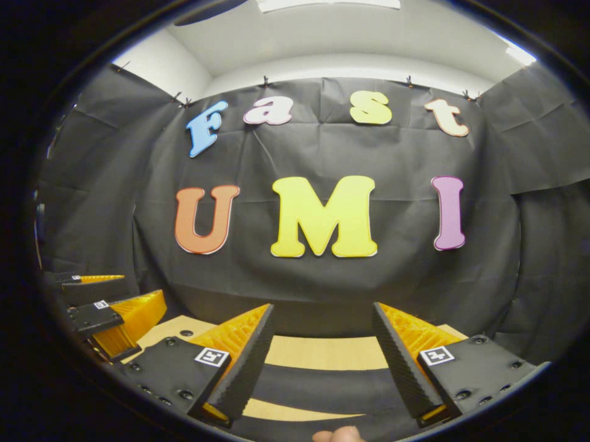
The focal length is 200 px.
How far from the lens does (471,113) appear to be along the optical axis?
0.643m

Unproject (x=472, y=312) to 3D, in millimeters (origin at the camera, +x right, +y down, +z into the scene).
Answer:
(732, 446, 497)

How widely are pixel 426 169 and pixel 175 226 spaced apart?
3.587 ft

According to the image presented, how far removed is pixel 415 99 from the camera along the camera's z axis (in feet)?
2.375

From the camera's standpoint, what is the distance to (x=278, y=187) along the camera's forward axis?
2.321ft

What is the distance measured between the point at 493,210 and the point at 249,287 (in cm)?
107.1

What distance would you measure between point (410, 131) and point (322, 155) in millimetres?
435

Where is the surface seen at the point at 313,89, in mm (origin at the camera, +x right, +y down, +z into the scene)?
(60, -727, 774)

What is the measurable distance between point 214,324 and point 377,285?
674 mm

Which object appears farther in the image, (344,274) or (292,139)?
(292,139)

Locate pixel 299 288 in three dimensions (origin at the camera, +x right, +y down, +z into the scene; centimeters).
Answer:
(1.0, 25.4, 62.4)

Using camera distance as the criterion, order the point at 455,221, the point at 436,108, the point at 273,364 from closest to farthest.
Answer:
the point at 273,364
the point at 455,221
the point at 436,108

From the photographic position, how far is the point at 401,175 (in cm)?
64.7

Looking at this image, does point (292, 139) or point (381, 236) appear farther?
point (292, 139)

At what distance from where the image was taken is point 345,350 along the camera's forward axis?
501 millimetres

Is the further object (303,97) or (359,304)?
(303,97)

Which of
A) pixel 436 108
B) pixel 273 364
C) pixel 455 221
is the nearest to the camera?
pixel 273 364

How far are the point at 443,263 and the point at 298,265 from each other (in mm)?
528

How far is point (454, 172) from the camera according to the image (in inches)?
24.03

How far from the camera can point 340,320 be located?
590 mm

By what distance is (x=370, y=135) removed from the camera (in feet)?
2.310

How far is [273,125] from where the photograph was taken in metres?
0.768

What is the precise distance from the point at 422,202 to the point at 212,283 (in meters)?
0.862
